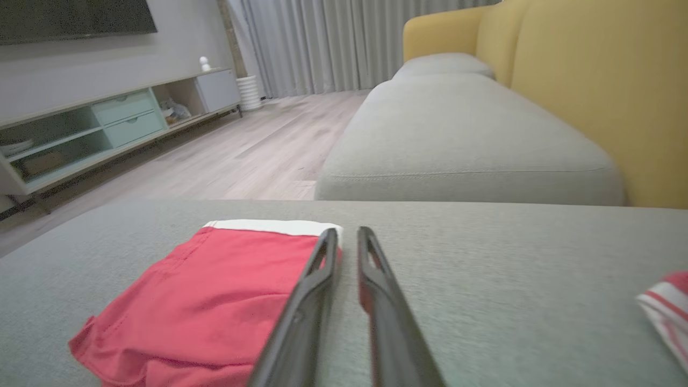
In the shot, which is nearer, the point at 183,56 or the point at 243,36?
the point at 183,56

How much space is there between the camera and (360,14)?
2.952 m

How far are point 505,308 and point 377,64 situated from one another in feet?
11.712

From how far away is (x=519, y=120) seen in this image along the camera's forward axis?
21.79 inches

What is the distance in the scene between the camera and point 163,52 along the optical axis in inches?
89.05

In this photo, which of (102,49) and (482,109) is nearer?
(482,109)

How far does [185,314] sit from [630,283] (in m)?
0.305

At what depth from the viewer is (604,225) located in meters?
0.246

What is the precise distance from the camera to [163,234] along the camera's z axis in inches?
12.98

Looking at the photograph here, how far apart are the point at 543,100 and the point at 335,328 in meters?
1.021

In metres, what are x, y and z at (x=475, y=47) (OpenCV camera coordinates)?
(1.071, -1.370, 2.120)

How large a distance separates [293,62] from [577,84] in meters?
3.471

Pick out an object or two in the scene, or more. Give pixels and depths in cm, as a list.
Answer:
- garment (215, 291): 17.5 cm

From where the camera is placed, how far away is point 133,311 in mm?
172

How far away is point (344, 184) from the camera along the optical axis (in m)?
0.509

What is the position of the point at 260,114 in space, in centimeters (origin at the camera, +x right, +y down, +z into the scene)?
(-91.7, -109.2, 288.0)

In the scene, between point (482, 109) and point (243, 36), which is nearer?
point (482, 109)

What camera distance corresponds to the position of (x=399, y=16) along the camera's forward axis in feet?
9.435
